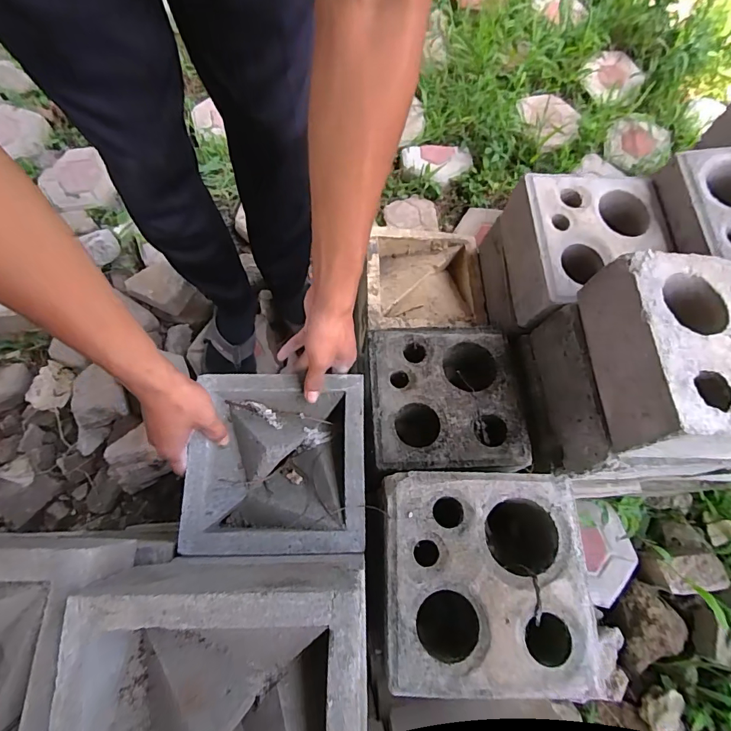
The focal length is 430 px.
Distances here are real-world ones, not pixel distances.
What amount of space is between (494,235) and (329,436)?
0.423 metres

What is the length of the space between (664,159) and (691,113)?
0.172 m

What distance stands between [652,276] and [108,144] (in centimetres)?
60.3

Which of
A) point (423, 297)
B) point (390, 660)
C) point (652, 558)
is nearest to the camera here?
point (390, 660)

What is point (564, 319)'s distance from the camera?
1.747 ft

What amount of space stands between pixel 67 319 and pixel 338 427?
1.012ft

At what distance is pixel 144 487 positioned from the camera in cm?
87.6

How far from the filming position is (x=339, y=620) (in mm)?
291

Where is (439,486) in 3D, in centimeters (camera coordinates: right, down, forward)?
(7.8, 12.8, 45.4)

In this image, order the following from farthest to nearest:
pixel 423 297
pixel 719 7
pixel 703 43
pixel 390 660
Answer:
pixel 719 7
pixel 703 43
pixel 423 297
pixel 390 660

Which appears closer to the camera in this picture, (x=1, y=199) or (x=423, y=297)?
(x=1, y=199)

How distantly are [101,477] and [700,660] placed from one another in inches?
49.31

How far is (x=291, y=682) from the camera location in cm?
31.4

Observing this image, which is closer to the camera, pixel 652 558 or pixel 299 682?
pixel 299 682

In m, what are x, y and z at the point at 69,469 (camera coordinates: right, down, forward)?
(-0.628, 0.220, 0.908)

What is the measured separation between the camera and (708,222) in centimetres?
53.8

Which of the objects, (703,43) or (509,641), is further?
(703,43)

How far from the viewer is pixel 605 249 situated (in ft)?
1.853

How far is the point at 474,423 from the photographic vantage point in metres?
0.563

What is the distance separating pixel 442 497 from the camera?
1.492ft

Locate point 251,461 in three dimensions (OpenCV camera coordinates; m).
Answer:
(-0.138, 0.115, 0.517)

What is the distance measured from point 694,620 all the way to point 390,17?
114.6 centimetres

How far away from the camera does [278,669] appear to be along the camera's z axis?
314 millimetres
